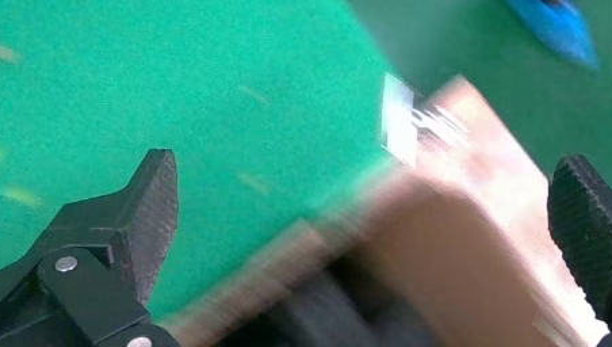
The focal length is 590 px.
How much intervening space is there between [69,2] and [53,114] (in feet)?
0.400

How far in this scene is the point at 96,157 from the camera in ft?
1.765

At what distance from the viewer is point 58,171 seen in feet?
1.734

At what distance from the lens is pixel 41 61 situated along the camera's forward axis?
55.6cm

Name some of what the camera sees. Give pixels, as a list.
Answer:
- blurred carton (470, 278)

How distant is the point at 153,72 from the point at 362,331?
0.315m

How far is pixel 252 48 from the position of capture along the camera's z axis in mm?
611

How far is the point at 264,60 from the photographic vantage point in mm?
609

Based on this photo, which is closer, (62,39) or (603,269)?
(603,269)

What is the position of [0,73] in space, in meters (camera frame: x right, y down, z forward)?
(-0.278, -0.091, 0.543)

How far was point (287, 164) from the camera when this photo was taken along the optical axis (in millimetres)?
572

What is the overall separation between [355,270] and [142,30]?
1.048 ft

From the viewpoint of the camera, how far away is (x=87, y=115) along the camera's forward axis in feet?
1.803

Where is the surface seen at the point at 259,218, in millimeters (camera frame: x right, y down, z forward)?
(-42, 41, 545)

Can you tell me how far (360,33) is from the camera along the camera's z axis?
645 millimetres

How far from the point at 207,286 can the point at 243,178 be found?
105 mm
